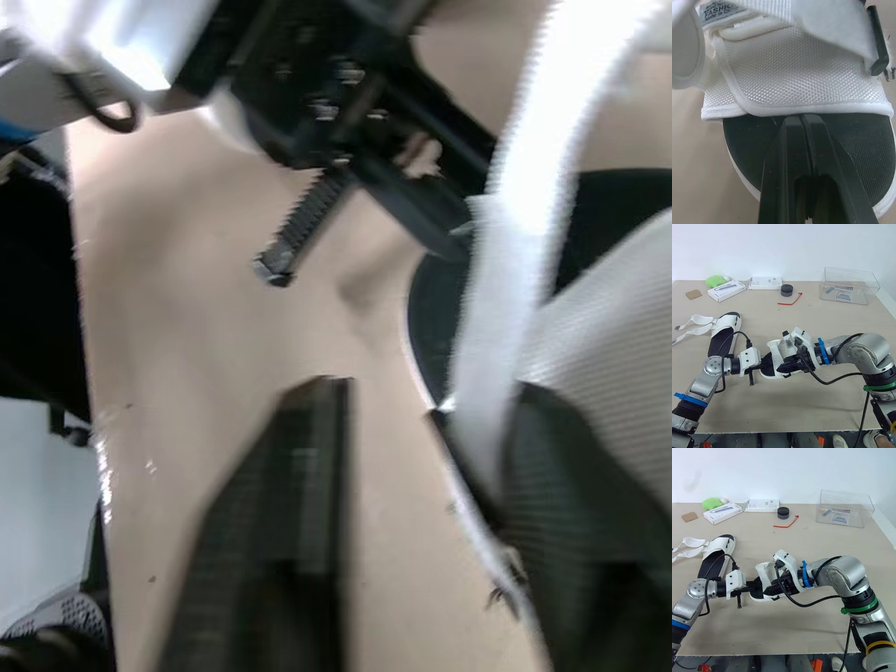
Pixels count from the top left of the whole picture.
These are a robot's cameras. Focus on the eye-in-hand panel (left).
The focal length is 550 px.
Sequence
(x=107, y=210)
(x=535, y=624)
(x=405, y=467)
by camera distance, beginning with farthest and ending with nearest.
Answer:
(x=107, y=210) > (x=405, y=467) > (x=535, y=624)

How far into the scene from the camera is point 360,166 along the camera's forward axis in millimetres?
139

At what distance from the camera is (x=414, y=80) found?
0.132 meters

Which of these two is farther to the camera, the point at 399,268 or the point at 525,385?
the point at 399,268

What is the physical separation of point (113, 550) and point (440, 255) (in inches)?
6.63

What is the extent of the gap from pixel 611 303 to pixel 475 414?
0.037 meters

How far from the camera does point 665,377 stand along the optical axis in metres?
0.086

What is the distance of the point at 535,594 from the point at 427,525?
3.65 inches

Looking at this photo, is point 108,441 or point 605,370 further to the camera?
point 108,441

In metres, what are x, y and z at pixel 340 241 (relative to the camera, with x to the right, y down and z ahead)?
(0.002, -0.035, 0.205)

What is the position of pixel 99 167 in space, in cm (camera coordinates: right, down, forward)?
(-12.8, -9.2, 30.4)

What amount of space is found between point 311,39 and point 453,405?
8.8cm

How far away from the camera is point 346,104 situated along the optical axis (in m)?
0.125

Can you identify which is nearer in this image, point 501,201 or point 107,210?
point 501,201

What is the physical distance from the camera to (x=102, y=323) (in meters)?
0.261

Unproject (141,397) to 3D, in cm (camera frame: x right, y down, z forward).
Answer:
(-8.1, 2.6, 23.3)

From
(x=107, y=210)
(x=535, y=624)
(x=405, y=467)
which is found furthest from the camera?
(x=107, y=210)

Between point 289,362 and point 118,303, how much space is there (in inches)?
4.18

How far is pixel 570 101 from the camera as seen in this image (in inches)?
2.89

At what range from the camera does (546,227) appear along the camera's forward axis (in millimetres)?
78

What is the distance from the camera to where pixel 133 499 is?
0.709 feet

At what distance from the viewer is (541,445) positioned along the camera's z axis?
7.2cm

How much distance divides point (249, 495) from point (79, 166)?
0.306 meters
